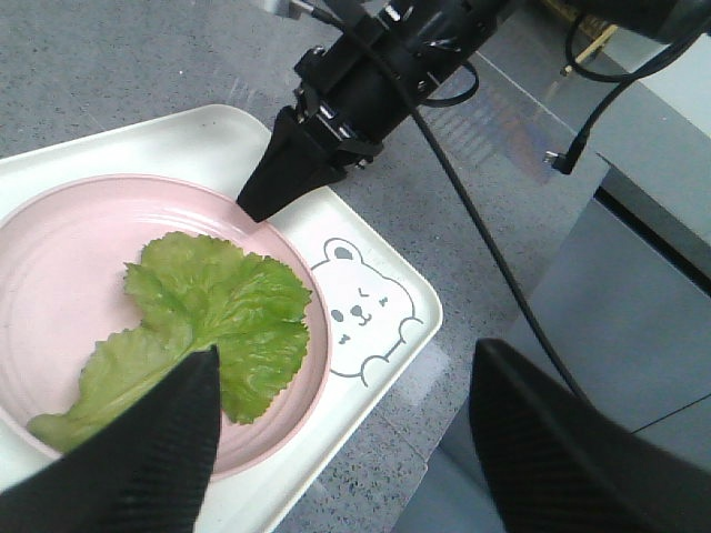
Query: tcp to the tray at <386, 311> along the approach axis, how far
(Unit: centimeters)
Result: The fingertips would draw even with the tray at <386, 311> after a forward move of 26.7 centimeters.
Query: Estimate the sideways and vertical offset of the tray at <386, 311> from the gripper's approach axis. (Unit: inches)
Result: The in-plane displacement from the gripper axis to the tray at <386, 311> amounts to 1.5 inches to the right and 5.1 inches down.
